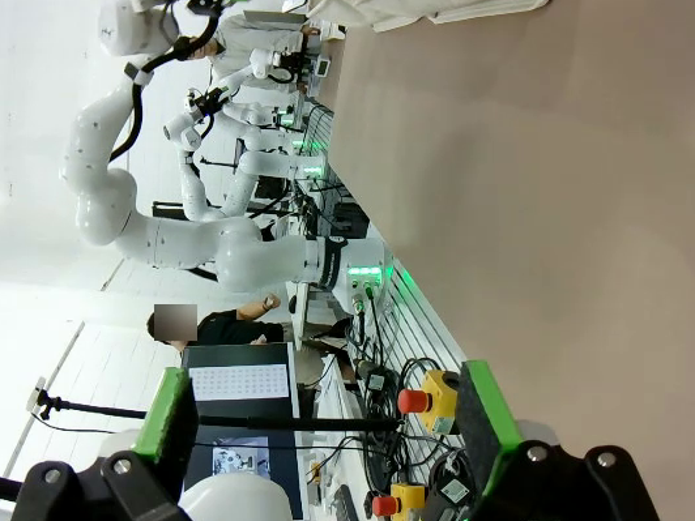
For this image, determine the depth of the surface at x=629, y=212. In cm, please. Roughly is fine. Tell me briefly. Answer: Roughly 25 cm.
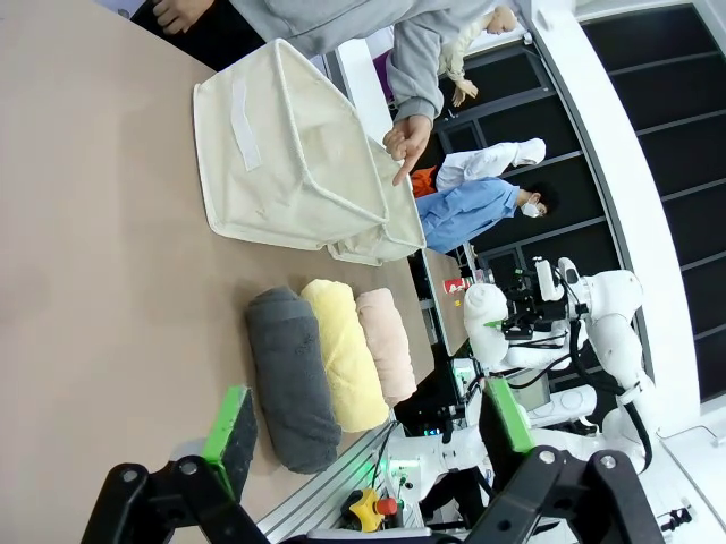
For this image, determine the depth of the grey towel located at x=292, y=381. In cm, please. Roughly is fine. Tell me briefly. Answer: Roughly 43 cm.
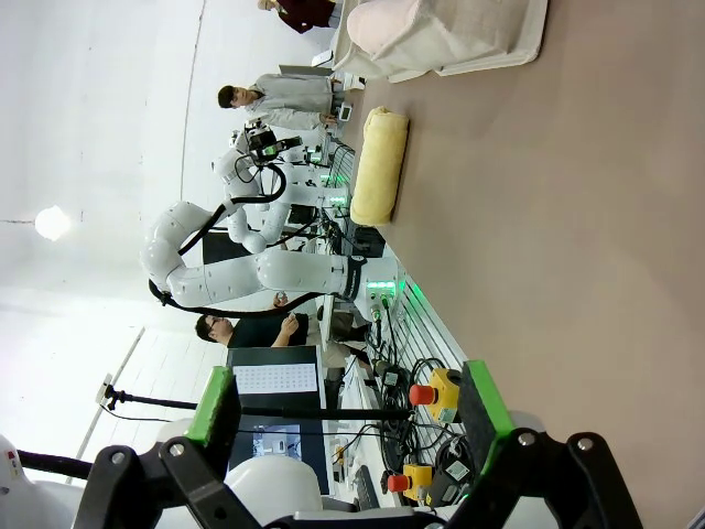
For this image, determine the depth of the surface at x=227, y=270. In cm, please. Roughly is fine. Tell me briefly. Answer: Roughly 103 cm.
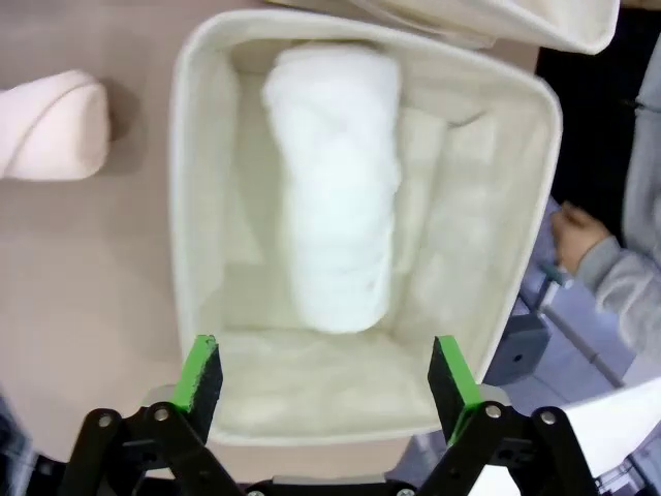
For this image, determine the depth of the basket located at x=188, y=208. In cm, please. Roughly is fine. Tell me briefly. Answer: Roughly 18 cm.
